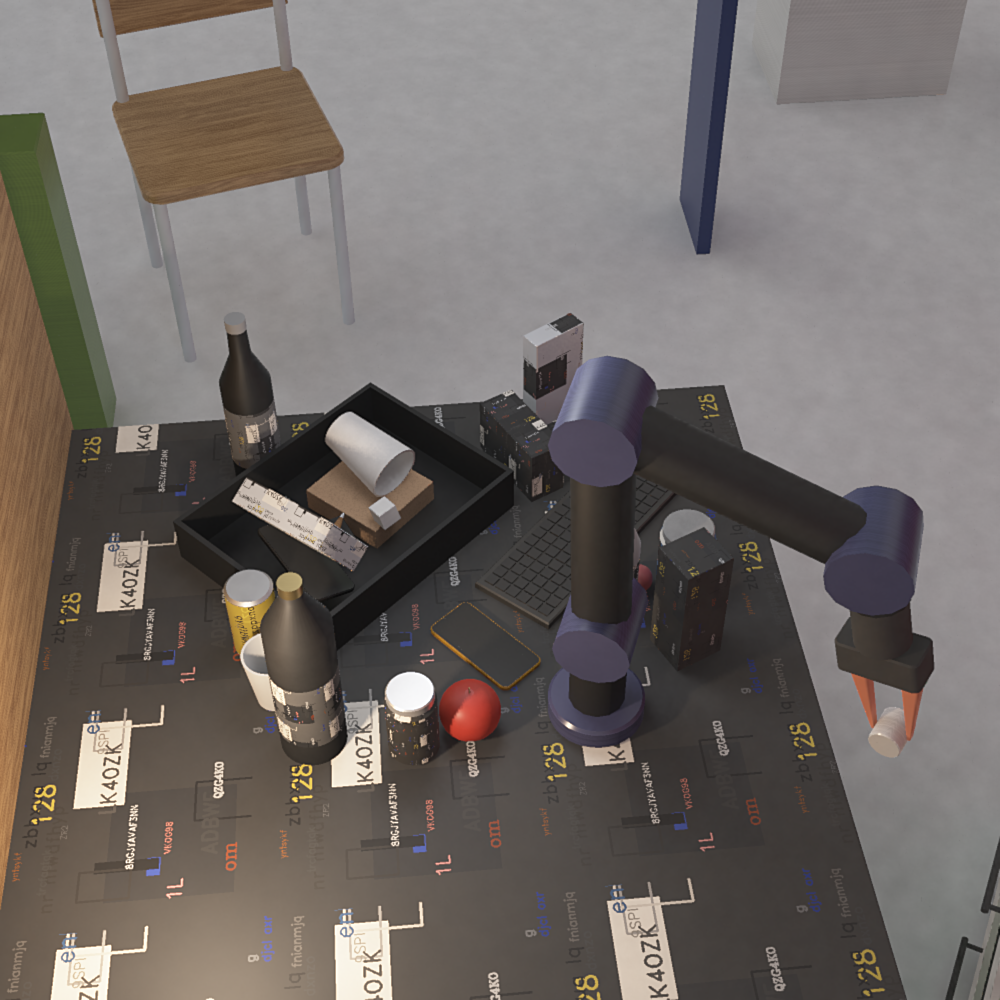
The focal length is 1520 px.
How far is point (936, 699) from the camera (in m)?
2.82
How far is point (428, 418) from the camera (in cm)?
233.2
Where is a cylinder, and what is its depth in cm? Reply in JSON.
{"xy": [889, 733], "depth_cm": 187.0}
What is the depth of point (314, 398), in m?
3.41
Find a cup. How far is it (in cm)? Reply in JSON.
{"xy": [370, 453], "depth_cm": 221.1}
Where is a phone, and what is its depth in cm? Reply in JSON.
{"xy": [485, 646], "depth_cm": 210.5}
